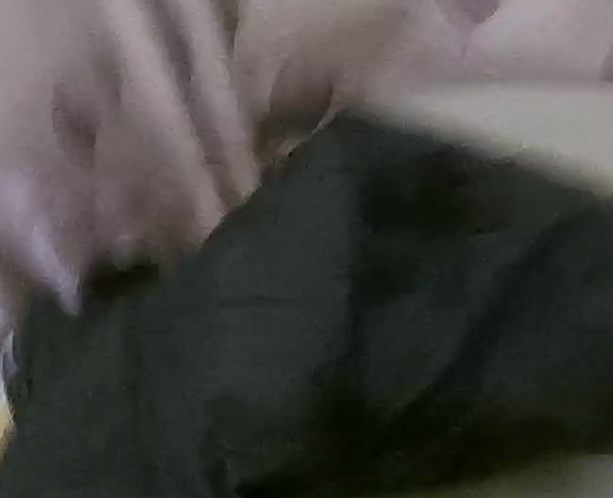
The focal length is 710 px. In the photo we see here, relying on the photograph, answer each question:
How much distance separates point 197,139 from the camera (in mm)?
547

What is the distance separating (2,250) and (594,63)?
0.613 meters

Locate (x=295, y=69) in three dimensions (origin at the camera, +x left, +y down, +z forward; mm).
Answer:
(7, -137, 522)

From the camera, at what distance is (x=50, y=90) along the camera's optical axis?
614mm

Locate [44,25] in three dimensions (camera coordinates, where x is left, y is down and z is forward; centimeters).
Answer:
(21.8, -19.8, 55.2)

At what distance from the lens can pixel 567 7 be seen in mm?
490

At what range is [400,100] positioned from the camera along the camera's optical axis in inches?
20.04

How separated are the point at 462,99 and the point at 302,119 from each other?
13.0 centimetres

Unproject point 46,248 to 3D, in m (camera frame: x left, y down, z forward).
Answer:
(0.280, -0.006, 0.725)

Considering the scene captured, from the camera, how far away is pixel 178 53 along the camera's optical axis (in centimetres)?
51.1

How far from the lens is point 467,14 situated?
0.515 metres

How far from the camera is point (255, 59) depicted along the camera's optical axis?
0.510 metres

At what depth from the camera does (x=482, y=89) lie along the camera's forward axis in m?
0.502

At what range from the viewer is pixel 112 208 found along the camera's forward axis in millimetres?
691

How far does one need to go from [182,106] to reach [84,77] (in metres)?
0.112

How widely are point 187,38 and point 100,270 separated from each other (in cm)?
32.6
